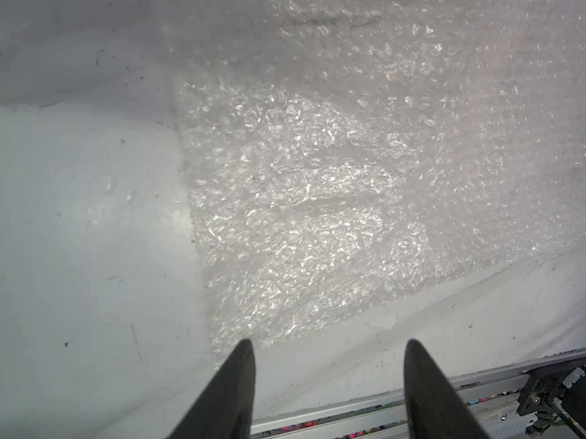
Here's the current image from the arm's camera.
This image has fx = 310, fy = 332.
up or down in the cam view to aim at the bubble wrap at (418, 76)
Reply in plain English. Up in the wrist-cam view.
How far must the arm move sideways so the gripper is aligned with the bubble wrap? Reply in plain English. 0.051 metres to the right to line up with the bubble wrap.
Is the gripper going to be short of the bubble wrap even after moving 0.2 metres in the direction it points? Nope
